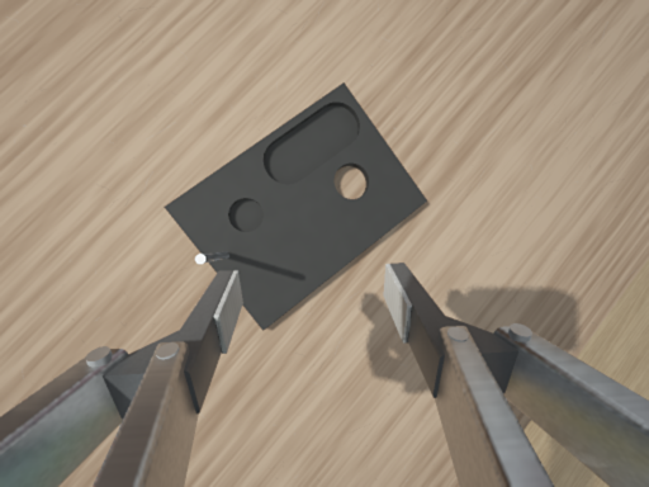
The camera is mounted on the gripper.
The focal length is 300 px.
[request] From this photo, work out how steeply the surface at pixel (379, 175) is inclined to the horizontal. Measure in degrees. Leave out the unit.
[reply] 0
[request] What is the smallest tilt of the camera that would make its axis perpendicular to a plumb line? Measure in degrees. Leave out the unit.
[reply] 81
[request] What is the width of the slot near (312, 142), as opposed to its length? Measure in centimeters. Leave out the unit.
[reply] 3
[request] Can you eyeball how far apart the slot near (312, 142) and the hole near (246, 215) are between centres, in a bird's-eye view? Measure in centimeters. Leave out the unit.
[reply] 7
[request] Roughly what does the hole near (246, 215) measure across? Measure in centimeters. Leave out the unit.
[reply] 2
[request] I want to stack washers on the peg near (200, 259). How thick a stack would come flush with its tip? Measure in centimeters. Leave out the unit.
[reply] 7
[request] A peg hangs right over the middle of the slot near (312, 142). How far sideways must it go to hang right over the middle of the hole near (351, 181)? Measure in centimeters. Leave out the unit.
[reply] 4
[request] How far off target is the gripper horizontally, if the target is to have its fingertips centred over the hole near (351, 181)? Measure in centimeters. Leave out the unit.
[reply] 7
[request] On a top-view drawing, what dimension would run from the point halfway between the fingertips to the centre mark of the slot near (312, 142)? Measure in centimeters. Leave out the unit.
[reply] 9
